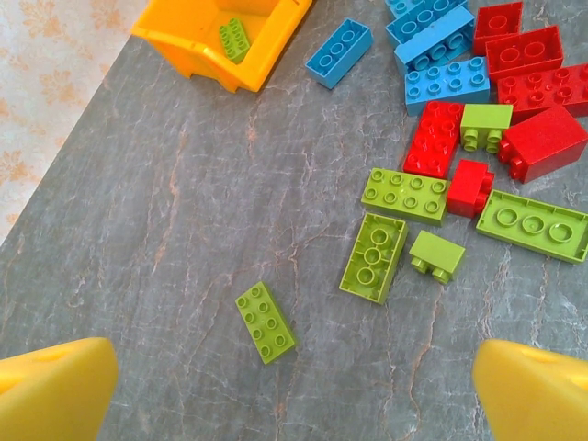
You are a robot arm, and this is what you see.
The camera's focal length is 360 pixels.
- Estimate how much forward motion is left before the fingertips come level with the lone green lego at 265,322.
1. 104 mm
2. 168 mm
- 2
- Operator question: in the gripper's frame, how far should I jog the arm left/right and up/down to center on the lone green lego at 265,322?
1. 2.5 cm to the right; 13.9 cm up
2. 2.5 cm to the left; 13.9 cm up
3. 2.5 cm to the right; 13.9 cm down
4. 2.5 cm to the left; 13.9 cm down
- 4
